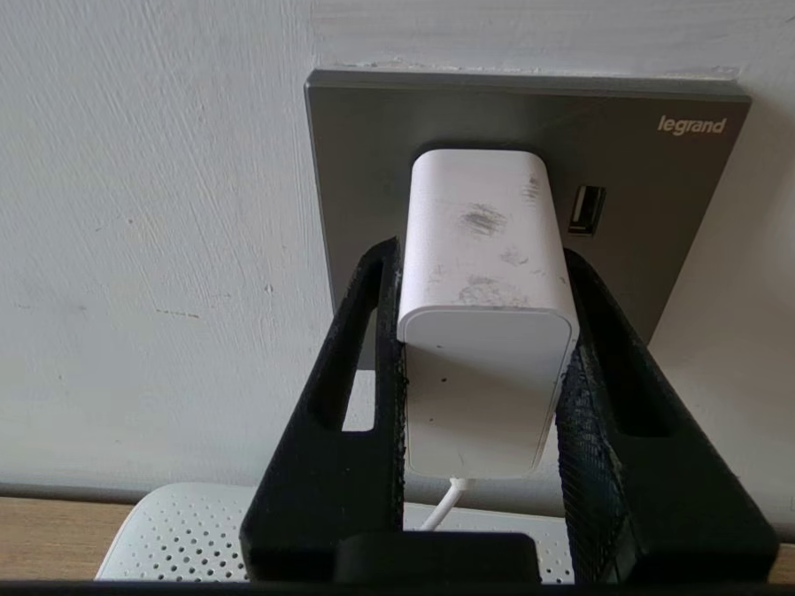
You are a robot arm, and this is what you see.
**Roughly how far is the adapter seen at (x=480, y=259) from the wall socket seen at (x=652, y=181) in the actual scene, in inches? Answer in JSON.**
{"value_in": 1.9}

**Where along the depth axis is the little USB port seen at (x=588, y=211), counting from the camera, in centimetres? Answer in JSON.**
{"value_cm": 12.6}

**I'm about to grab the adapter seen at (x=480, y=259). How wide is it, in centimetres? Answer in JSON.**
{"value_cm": 2.9}

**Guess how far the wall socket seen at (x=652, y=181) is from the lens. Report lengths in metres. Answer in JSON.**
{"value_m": 0.120}

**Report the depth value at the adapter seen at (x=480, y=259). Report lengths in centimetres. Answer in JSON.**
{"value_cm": 9.8}

